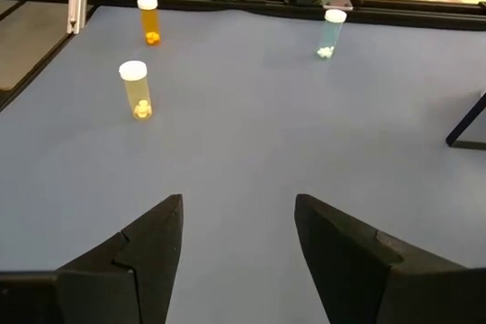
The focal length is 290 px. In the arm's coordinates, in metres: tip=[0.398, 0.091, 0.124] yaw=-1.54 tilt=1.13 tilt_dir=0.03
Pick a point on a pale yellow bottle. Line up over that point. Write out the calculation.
Pale yellow bottle: pixel (133, 67)
Spot straight below the gripper: (234, 315)
Offset right in the picture ~ -0.098 m
Offset up in the picture ~ 0.211 m
Picture right, in the arm's axes = (cos(yaw), sin(yaw)) = (cos(-1.54), sin(-1.54)) = (0.031, -1.000)
Picture up, in the arm's axes = (-sin(yaw), cos(yaw)) = (1.000, 0.031)
Move = offset right * picture right + offset up * picture up = -0.098 * (0.031, -1.000) + 0.211 * (1.000, 0.031) = (0.208, 0.105) m
Target = tip + move = (0.398, 0.091) + (0.208, 0.105) = (0.606, 0.196) m
Distance to move = sqrt(0.208**2 + 0.105**2) = 0.233 m
Lined up to begin with (within 0.02 m)? 0.233 >= 0.02, so no
